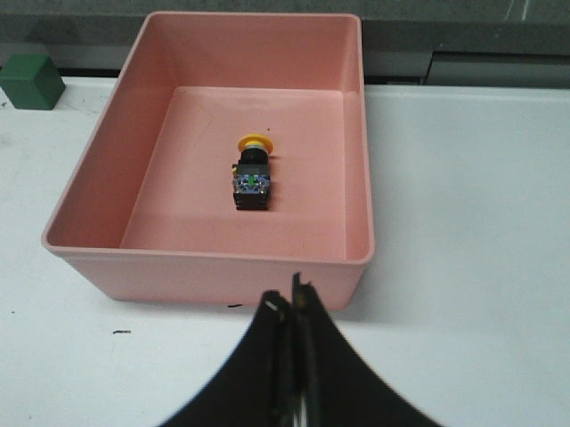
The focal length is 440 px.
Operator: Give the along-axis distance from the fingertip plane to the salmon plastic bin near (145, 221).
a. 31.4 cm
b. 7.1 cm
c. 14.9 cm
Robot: a
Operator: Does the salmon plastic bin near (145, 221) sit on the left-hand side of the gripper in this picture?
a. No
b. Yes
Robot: b
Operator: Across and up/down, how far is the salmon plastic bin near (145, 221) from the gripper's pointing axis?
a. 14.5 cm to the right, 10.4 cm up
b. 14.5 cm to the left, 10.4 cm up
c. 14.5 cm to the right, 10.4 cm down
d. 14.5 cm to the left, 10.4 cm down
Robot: d
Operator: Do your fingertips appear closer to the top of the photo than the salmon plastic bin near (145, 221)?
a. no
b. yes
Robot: a
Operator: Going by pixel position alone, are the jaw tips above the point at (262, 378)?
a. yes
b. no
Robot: a
